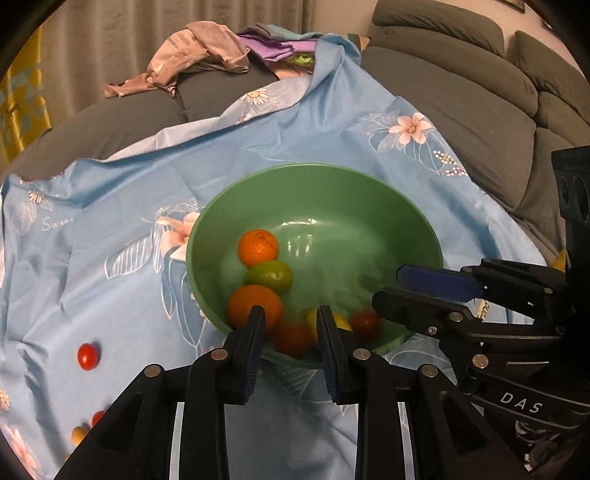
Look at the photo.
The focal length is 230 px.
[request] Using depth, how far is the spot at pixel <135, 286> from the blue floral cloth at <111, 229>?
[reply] The direct distance between the spot at pixel <135, 286> and the blue floral cloth at <111, 229> works out to 14.1 cm.
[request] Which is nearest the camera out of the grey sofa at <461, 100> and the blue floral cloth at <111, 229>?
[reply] In this photo, of the grey sofa at <461, 100> and the blue floral cloth at <111, 229>, the one closer to the camera is the blue floral cloth.
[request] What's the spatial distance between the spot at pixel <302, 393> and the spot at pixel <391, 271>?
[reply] The 3D distance between the spot at pixel <302, 393> and the spot at pixel <391, 271> comes to 14.9 cm.
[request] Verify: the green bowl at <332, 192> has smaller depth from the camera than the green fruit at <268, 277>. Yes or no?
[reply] No.
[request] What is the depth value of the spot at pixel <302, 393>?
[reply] The spot at pixel <302, 393> appears at a camera distance of 15.6 cm.
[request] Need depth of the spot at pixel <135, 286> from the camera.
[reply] The spot at pixel <135, 286> is at a depth of 21.3 cm.
